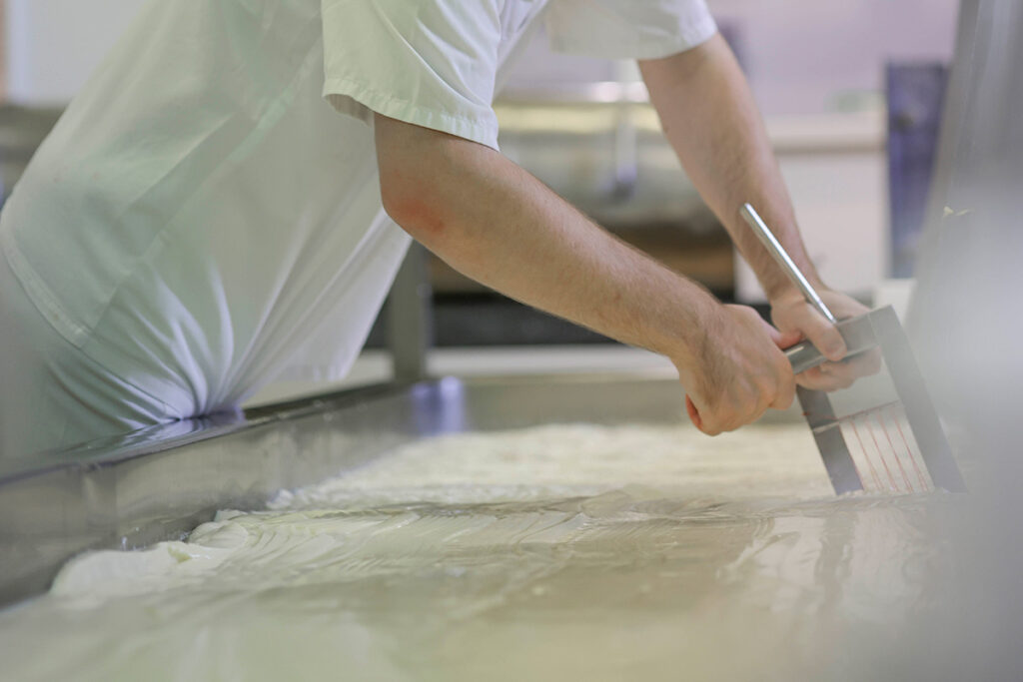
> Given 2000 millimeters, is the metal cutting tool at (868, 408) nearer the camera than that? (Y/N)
Y.
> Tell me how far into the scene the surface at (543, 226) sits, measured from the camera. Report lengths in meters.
I'd estimate 0.862 meters.
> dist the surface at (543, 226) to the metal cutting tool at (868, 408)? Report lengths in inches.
I'd say 12.2 inches.
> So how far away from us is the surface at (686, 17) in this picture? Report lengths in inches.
Roughly 48.7 inches from the viewpoint.
